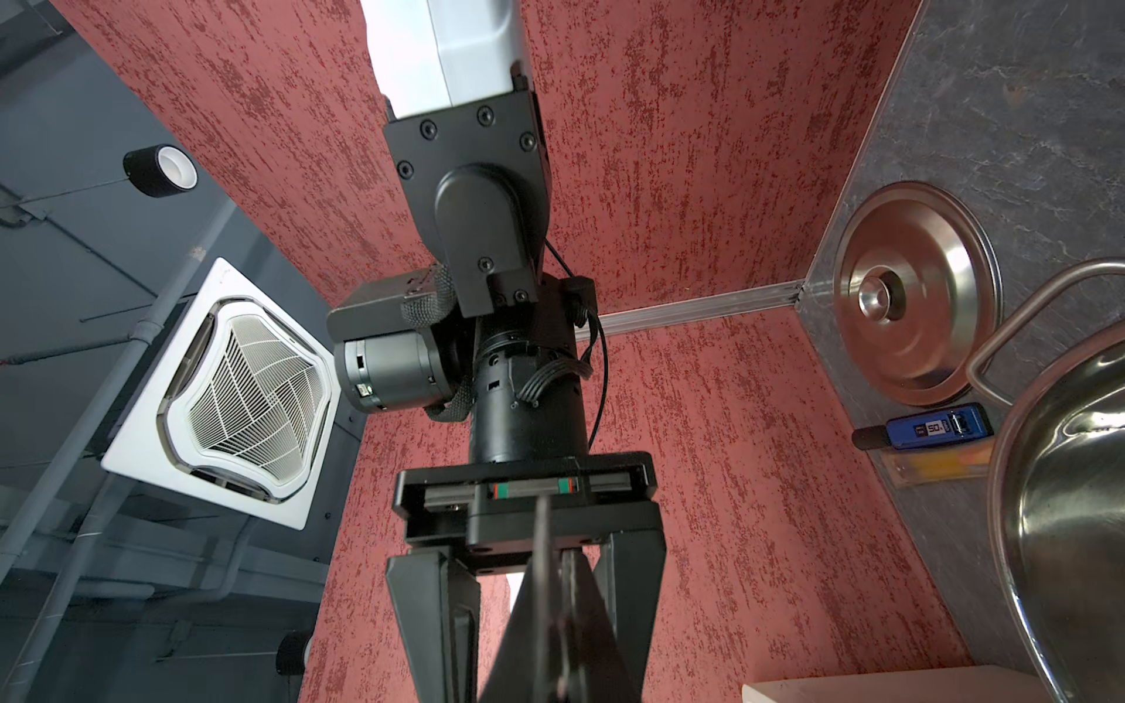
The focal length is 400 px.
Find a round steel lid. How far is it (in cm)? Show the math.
Position in the image: (916, 294)
Edges: (869, 382), (958, 201)
Apparent span = sqrt((958 - 869)^2 + (382 - 201)^2) = 202 px
Actual span: about 25.1 cm
Distance = focal length * actual span / apparent span = 400 * 25.1 / 202 = 49.7 cm
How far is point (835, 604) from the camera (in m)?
0.554
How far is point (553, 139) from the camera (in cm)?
57.5
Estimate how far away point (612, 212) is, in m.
0.676
